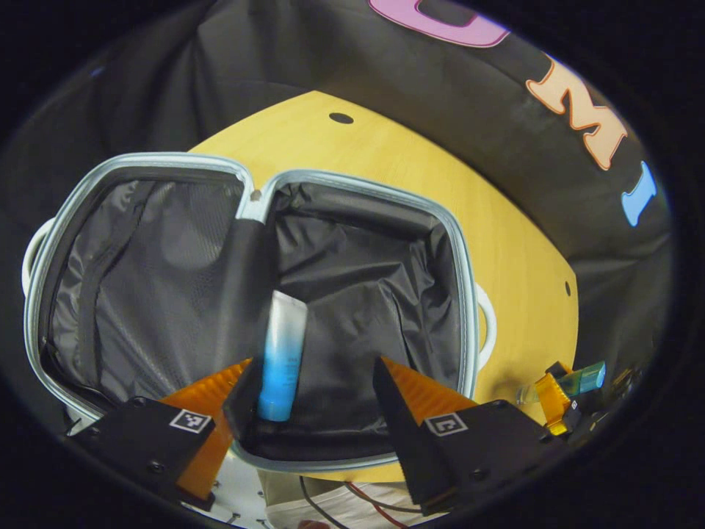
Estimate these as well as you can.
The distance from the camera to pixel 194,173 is 191 millimetres.
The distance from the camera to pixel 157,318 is 137 millimetres.
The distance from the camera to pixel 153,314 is 137 millimetres.
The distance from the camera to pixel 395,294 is 266 millimetres.
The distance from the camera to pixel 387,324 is 249 millimetres.
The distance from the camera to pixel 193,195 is 191 millimetres.
